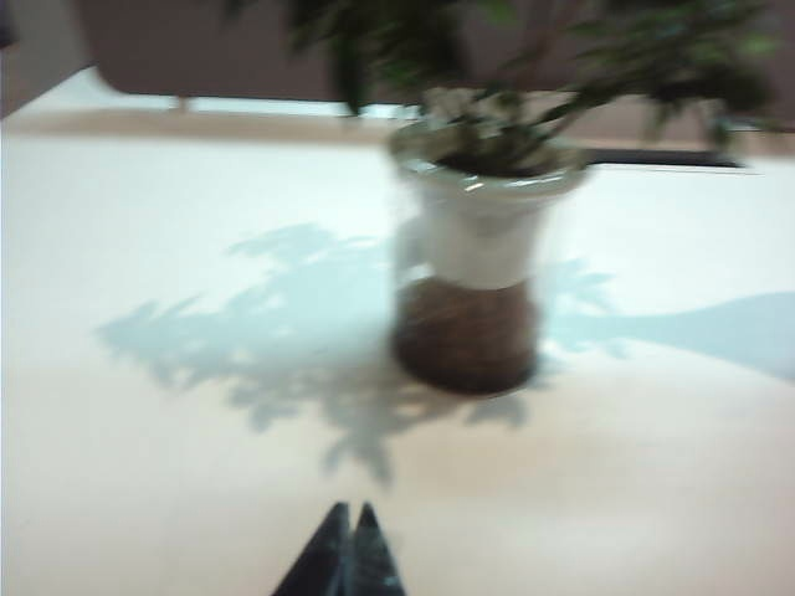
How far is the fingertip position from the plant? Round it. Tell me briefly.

Around 10 inches to the plant.

